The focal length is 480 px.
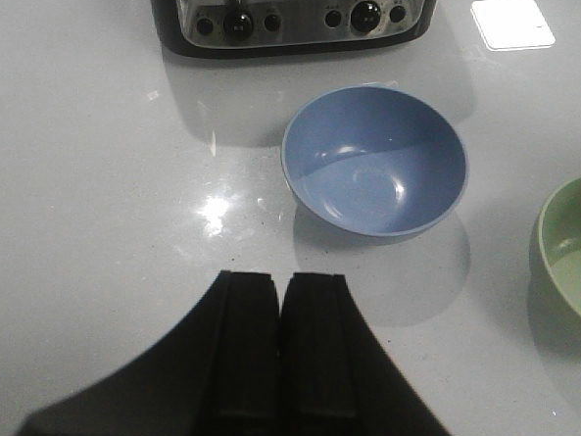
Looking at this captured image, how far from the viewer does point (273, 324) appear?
0.309 feet

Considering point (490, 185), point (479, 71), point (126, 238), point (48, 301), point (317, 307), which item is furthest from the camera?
point (479, 71)

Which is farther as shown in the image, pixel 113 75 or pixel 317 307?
pixel 113 75

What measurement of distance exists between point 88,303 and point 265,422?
0.31 metres

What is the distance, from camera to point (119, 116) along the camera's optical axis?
17.05 inches

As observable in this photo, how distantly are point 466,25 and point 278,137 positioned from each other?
0.25m

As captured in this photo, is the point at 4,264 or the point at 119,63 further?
the point at 119,63

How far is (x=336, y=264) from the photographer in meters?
0.37

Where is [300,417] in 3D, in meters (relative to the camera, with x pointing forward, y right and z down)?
(0.073, 0.001, 0.030)

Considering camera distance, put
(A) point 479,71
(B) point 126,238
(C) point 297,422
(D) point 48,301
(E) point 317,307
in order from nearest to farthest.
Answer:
1. (C) point 297,422
2. (E) point 317,307
3. (D) point 48,301
4. (B) point 126,238
5. (A) point 479,71

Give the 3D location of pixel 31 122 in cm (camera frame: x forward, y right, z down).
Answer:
(42.5, -23.1, -8.5)

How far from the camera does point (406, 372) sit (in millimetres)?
332

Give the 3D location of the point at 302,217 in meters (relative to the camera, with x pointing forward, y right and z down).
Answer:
(0.387, 0.009, -0.001)

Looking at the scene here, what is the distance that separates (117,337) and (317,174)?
19.5 centimetres

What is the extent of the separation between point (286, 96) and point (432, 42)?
169mm

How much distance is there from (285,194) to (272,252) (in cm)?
5.4

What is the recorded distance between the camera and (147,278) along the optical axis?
0.36 metres

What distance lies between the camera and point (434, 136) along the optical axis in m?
0.38

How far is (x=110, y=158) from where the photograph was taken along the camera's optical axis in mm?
410

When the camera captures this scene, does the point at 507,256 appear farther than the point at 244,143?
No

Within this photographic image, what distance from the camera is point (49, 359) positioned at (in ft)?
1.07

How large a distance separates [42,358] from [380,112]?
30.8 cm

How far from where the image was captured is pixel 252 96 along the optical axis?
0.45 meters
